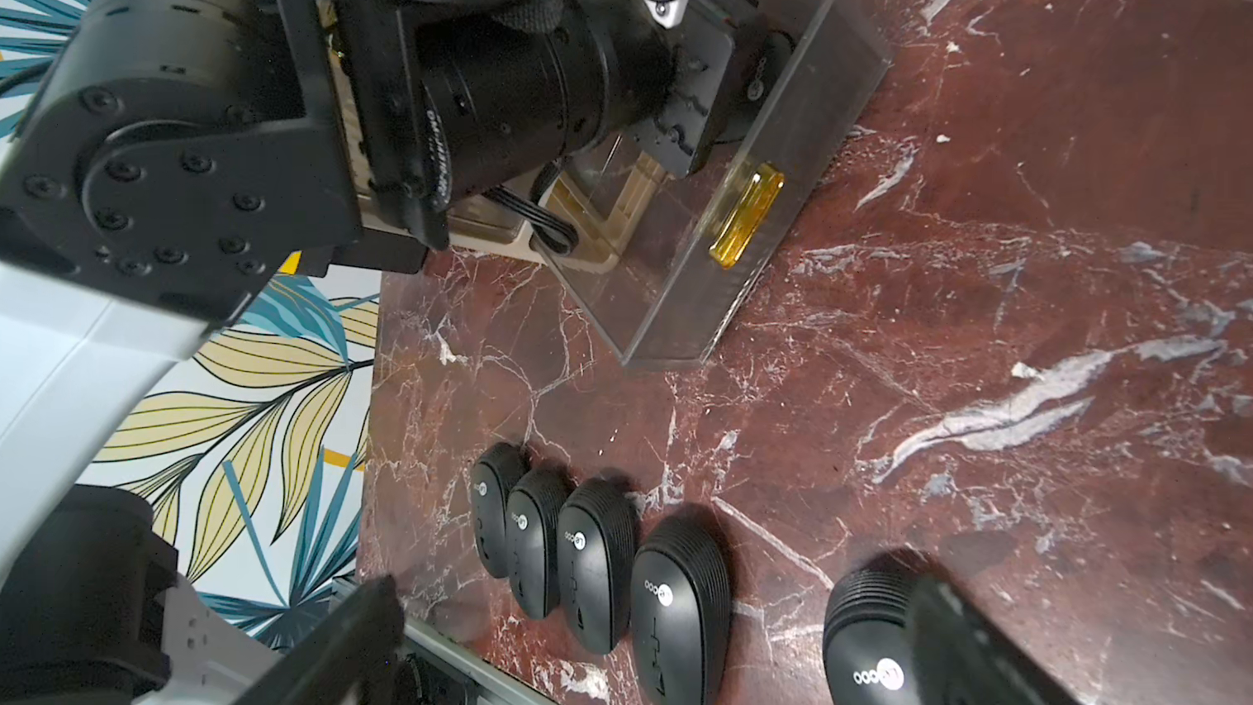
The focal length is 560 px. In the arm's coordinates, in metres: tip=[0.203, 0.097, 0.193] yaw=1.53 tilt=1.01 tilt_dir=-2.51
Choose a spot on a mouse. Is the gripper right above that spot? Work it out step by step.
Mouse: pixel (681, 604)
Spot straight below the gripper: (985, 518)
Error right in the image ≈ -0.142 m
Error up in the image ≈ -0.050 m
Image right, in the arm's axes = (cos(yaw), sin(yaw)) = (cos(1.53), sin(1.53)) = (0.041, 0.999)
Image up, in the arm's axes = (-sin(yaw), cos(yaw)) = (-0.999, 0.041)
Move = error right * image right + error up * image up = -0.142 * (0.041, 0.999) + (-0.050) * (-0.999, 0.041) = (0.044, -0.144) m
New position = tip + move = (0.203, 0.097) + (0.044, -0.144) = (0.247, -0.047) m
Length of the move = sqrt(0.044^2 + (-0.144)^2) = 0.151 m
Lined up (within 0.02 m)? 0.151 >= 0.02, so no
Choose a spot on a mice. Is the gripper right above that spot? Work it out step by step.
Mice: pixel (500, 467)
Spot straight below the gripper: (985, 518)
Error right in the image ≈ -0.340 m
Error up in the image ≈ 0.009 m
Image right, in the arm's axes = (cos(yaw), sin(yaw)) = (cos(1.53), sin(1.53)) = (0.041, 0.999)
Image up, in the arm's axes = (-sin(yaw), cos(yaw)) = (-0.999, 0.041)
Move = error right * image right + error up * image up = -0.340 * (0.041, 0.999) + 0.009 * (-0.999, 0.041) = (-0.023, -0.339) m
New position = tip + move = (0.203, 0.097) + (-0.023, -0.339) = (0.180, -0.242) m
Length of the move = sqrt((-0.023)^2 + (-0.339)^2) = 0.340 m
Lined up (within 0.02 m)? 0.340 >= 0.02, so no
